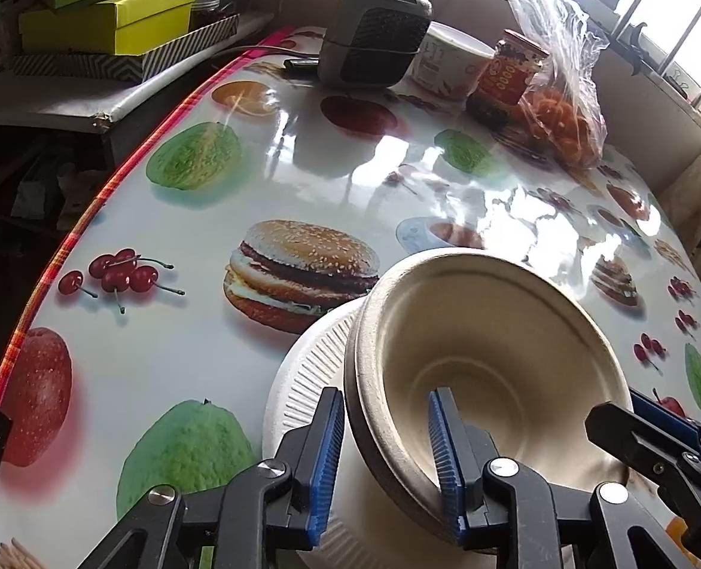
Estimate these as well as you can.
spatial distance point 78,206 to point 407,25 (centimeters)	53.7
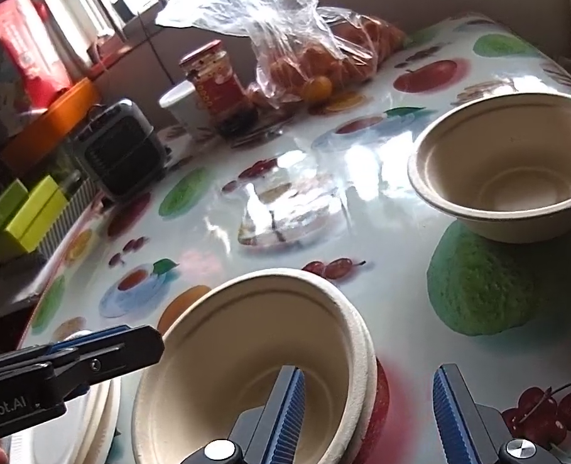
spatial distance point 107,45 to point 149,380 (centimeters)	89.1
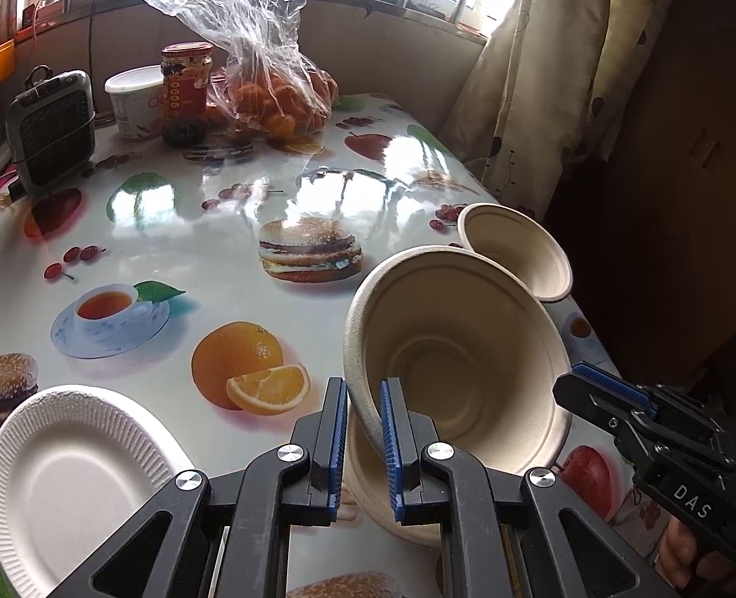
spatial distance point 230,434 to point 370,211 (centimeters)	26.3
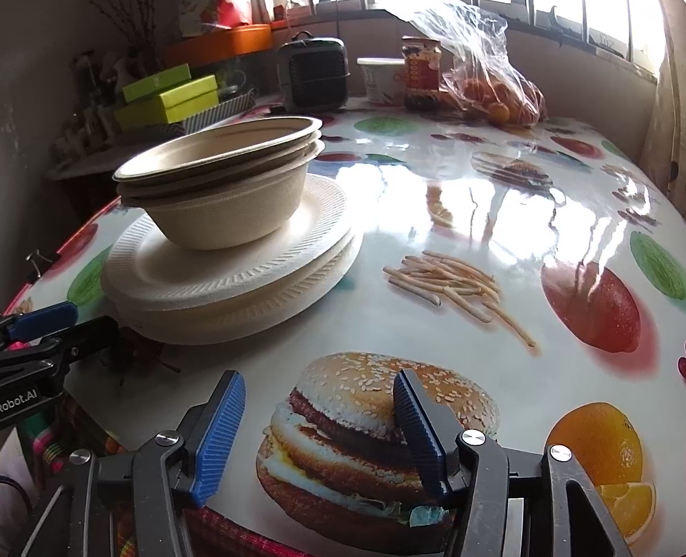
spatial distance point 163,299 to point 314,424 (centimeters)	8.7
